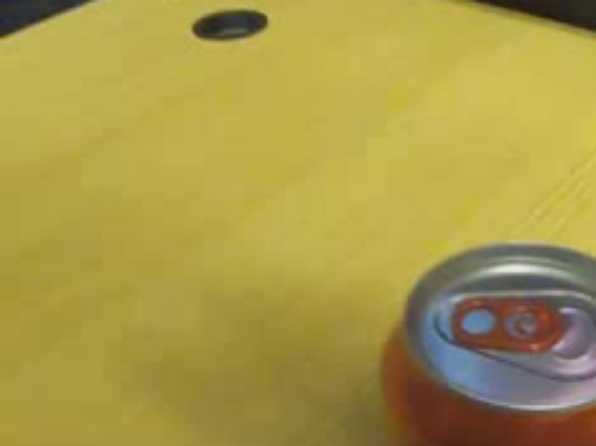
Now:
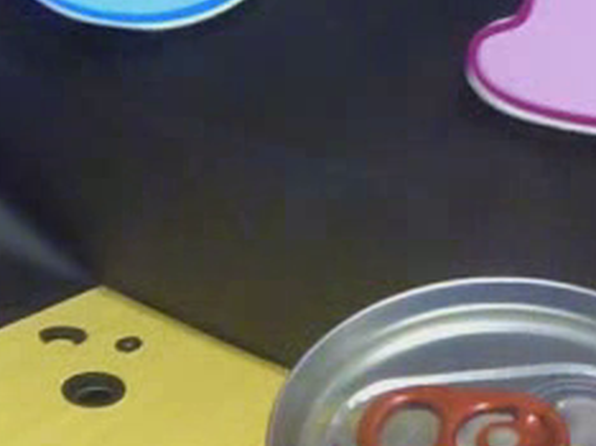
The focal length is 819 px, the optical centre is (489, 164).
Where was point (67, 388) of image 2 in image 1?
[198, 27]
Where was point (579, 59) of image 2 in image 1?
out of view
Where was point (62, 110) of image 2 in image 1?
out of view
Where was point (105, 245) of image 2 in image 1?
out of view
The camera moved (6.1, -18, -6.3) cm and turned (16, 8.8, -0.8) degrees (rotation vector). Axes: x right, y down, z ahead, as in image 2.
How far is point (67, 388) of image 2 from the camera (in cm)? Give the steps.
Match in image 1: (198, 27)
Lens distortion: too large to triangulate
Depth ≈ 62.2 cm
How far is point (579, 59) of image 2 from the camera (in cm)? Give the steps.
Match in image 1: out of view, so can't triangulate
Depth ≈ 39.7 cm
